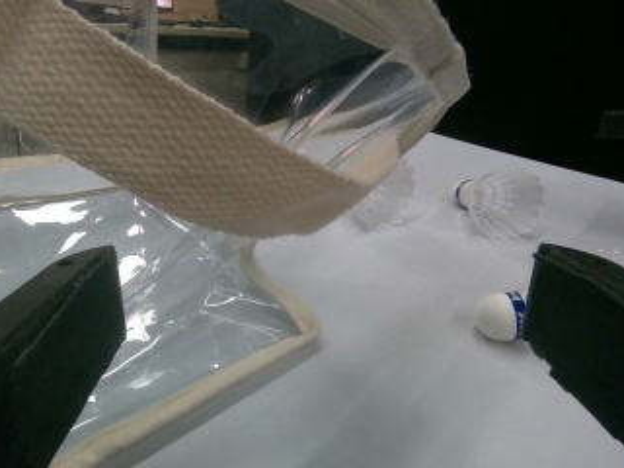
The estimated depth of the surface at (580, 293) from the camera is 8.0 centimeters.
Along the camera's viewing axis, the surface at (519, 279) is 30.4 centimeters out.
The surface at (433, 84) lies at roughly 12.3 centimeters from the camera.
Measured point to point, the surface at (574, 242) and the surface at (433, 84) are 31.3 centimeters apart.
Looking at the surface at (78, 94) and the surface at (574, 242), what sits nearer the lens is the surface at (78, 94).
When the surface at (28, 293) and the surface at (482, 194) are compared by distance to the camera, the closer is the surface at (28, 293).
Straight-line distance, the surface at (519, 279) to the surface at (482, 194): 10.9 centimeters.
